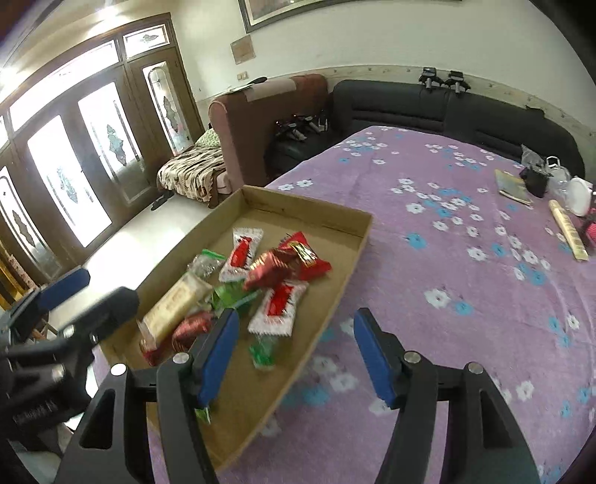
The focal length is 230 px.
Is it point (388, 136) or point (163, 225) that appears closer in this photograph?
point (388, 136)

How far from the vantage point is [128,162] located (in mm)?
2095

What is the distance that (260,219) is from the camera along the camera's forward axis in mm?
329

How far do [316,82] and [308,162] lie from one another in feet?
4.654

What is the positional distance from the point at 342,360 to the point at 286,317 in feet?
0.203

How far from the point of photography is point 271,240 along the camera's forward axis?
29.5 centimetres

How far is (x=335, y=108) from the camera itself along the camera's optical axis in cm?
137.3

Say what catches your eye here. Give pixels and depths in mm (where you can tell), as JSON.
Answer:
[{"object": "shallow cardboard tray", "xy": [332, 302]}, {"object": "pale biscuit pack", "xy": [175, 302], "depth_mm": 208}]

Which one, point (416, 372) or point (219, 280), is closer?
point (416, 372)

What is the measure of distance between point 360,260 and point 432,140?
0.483 metres

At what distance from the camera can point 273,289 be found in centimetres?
22.3

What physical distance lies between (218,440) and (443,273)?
278 mm

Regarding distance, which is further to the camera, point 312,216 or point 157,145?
point 157,145

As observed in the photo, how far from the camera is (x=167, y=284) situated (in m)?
0.257

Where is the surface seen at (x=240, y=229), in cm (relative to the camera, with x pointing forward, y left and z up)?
(28.2, 7.1, 2.8)

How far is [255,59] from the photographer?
1.634 meters

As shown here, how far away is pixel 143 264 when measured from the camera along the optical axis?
1.605 meters

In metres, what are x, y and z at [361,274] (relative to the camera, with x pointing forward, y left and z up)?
(0.242, -0.070, -0.024)
